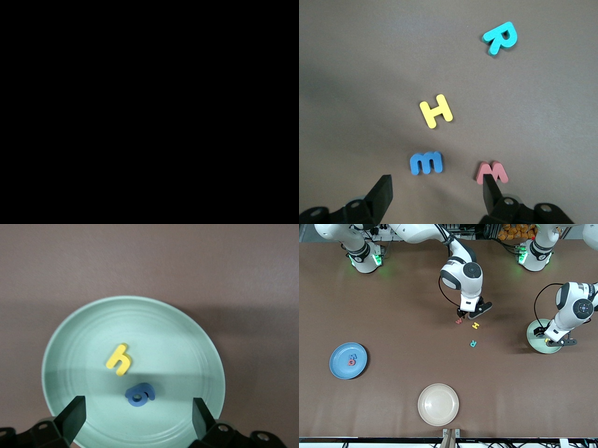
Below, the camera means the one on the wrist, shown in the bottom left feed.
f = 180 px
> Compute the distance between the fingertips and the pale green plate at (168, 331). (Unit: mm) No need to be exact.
83
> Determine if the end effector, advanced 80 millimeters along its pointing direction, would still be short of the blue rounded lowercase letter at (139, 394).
Nope.
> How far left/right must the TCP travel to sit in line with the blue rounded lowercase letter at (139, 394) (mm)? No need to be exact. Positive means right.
-4
